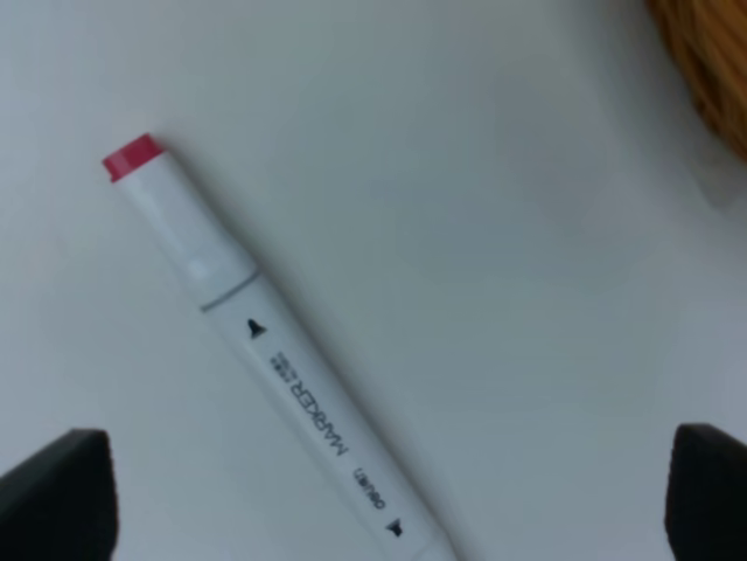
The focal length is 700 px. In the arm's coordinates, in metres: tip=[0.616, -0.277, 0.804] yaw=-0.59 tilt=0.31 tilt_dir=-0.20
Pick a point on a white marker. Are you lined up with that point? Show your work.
White marker: at (227, 285)
Where the gripper would land: (329, 355)
Error right in the image ≈ -0.023 m
Error up in the image ≈ 0.020 m
Image right, in the arm's axes = (cos(yaw), sin(yaw)) = (cos(-0.59), sin(-0.59)) = (0.831, -0.556)
Image up, in the arm's axes = (-sin(yaw), cos(yaw)) = (0.556, 0.831)
Move = error right * image right + error up * image up = -0.023 * (0.831, -0.556) + 0.020 * (0.556, 0.831) = (-0.008, 0.029) m
New position = tip + move = (0.616, -0.277) + (-0.008, 0.029) = (0.608, -0.248) m
Length of the move = sqrt((-0.008)^2 + 0.029^2) = 0.030 m
Lined up (within 0.02 m)? 0.030 >= 0.02, so no
